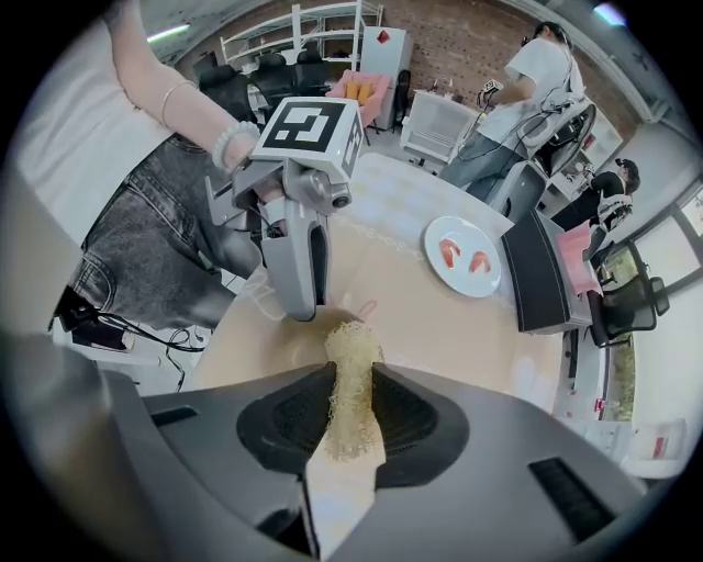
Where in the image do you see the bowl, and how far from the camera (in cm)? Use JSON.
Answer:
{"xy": [287, 349], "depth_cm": 18.8}

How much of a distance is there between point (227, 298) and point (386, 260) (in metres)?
0.43

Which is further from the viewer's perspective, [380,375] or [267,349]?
[267,349]

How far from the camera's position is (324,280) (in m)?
0.17

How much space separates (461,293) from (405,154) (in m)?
2.34

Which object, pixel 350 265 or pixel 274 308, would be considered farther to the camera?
pixel 350 265

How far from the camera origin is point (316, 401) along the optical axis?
0.259 ft

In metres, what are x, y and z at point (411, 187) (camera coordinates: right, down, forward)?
(0.123, -0.209, 0.314)

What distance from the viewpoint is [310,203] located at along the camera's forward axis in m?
0.12

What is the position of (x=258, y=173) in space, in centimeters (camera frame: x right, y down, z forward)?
(-6.7, -7.8, 9.5)

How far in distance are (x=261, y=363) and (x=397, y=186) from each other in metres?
0.39

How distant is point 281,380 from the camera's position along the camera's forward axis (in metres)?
0.07

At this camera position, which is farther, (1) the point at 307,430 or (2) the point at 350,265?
(2) the point at 350,265

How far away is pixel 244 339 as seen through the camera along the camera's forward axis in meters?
0.19

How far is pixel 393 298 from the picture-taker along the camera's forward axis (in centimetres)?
22.1

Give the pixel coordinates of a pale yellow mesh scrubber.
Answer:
[349, 379]

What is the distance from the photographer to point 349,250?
0.24 m

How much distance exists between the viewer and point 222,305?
1.206ft

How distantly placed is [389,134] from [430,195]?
2.72 meters
